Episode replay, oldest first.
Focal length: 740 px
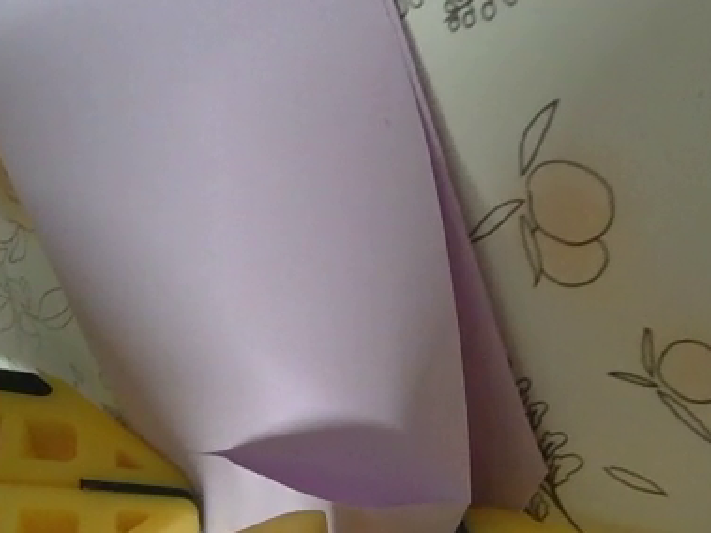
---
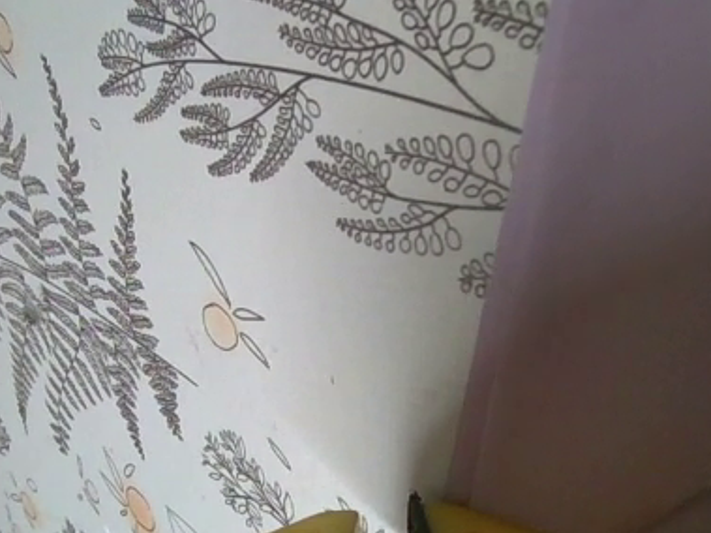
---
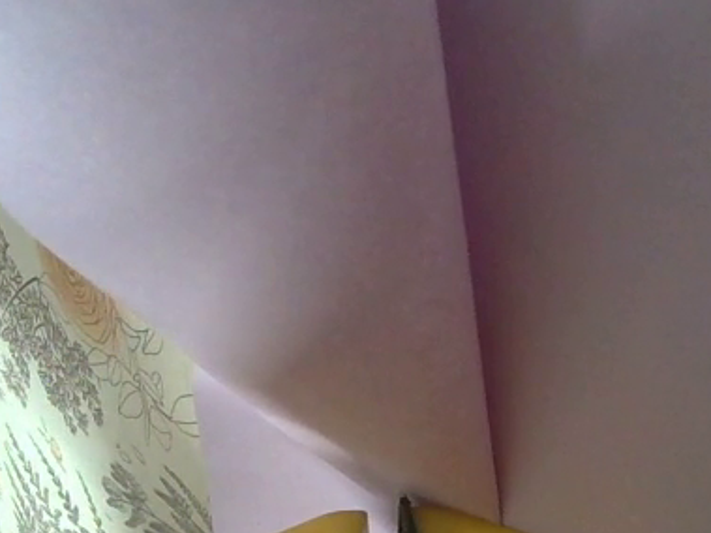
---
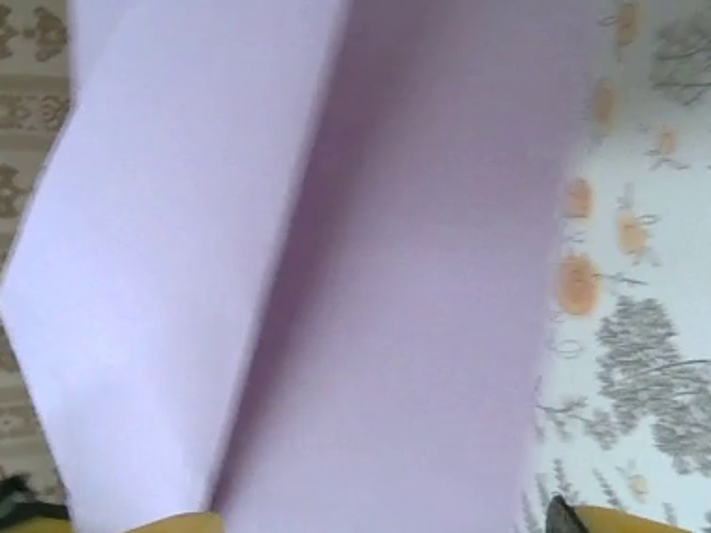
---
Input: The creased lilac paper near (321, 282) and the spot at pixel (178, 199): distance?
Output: The distance is about 30 millimeters.
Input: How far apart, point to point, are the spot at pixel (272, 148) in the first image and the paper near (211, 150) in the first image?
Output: Estimated: 12 millimeters.
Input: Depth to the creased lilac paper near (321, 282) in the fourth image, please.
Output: Around 139 millimeters.
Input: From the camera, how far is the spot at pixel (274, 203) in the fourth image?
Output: Its depth is about 124 millimeters.
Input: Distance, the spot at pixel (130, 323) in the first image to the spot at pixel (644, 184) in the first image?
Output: 98 millimeters or so.
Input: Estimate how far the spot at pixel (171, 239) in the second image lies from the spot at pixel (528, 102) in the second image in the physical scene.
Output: My estimate is 69 millimeters.
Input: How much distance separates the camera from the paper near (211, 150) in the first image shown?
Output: It's about 103 millimeters away.
